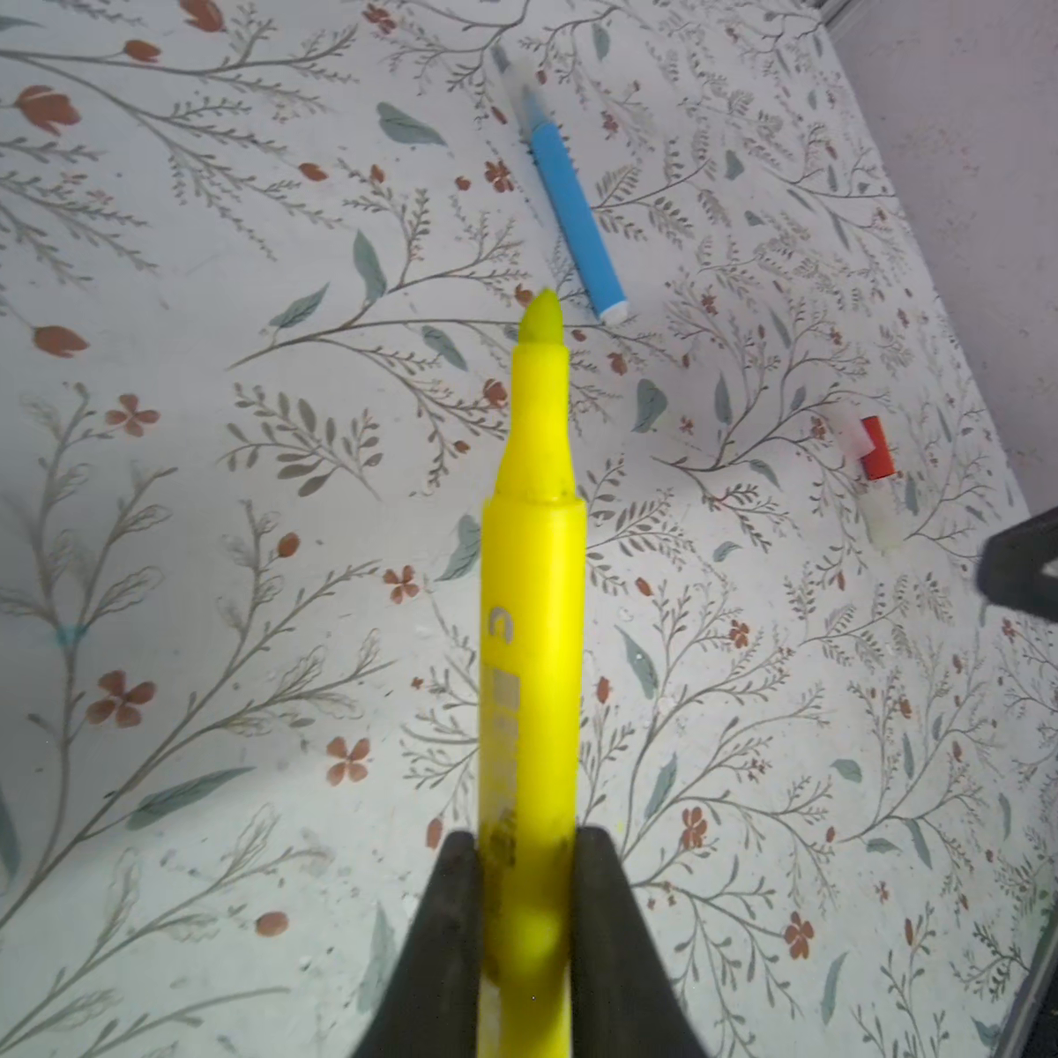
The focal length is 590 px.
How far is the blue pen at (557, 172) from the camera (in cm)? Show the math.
Real span ≈ 13.6 cm
Opposite edges: (520, 77), (617, 324)
Span in the image = √((617 − 520)² + (324 − 77)²) = 265 px
Depth = focal length × real span ÷ span in the image = 590 × 13.6 ÷ 265 = 30.3 cm
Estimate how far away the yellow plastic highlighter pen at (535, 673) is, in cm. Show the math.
Real span ≈ 1.4 cm
Opposite edges: (481, 673), (580, 674)
Span in the image = √((580 − 481)² + (674 − 673)²) = 99 px
Depth = focal length × real span ÷ span in the image = 590 × 1.4 ÷ 99 = 8.3 cm
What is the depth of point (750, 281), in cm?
38.6
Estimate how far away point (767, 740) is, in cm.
28.2
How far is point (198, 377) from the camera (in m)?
0.188
